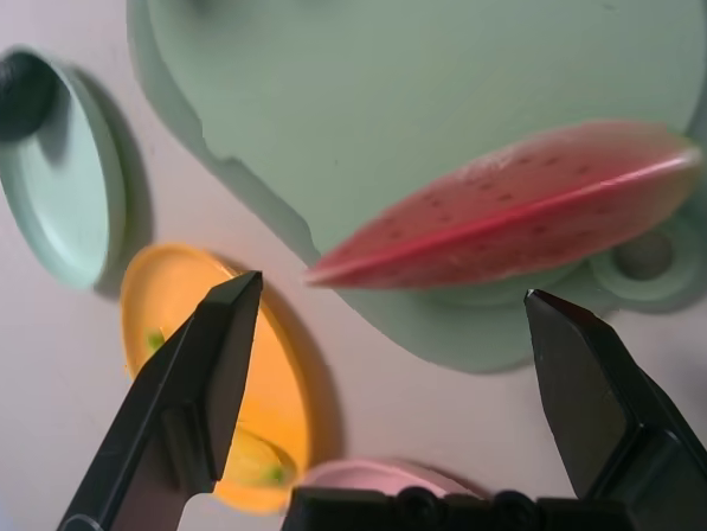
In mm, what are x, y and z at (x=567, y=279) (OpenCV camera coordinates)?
(87, 6, 189)

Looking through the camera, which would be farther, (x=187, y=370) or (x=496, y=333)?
(x=496, y=333)

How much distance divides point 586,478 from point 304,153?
0.670 ft

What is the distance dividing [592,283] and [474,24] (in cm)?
11.3

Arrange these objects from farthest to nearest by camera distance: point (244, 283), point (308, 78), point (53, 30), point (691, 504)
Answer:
1. point (53, 30)
2. point (308, 78)
3. point (244, 283)
4. point (691, 504)

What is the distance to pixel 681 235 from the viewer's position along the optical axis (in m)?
0.162

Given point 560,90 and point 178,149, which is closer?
point 560,90

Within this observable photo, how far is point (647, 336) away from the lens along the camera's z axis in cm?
17.7

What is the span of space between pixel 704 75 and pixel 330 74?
0.494 ft

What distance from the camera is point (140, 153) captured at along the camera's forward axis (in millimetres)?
328

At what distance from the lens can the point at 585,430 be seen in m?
0.092

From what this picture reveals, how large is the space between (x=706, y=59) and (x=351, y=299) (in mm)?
178

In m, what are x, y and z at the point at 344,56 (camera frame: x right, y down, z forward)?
(-0.005, -0.099, 0.223)

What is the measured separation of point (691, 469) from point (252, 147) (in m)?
0.253

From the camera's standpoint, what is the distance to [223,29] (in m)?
0.263

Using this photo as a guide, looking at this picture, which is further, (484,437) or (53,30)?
(53,30)

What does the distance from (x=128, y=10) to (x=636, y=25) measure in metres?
0.290

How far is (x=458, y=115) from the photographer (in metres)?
0.198

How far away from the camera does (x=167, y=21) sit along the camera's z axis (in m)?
0.282

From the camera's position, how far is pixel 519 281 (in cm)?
19.9

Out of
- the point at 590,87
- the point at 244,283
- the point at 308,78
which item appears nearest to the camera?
the point at 244,283

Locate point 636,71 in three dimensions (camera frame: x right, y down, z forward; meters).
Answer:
(0.096, -0.066, 0.158)

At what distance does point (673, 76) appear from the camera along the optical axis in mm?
152
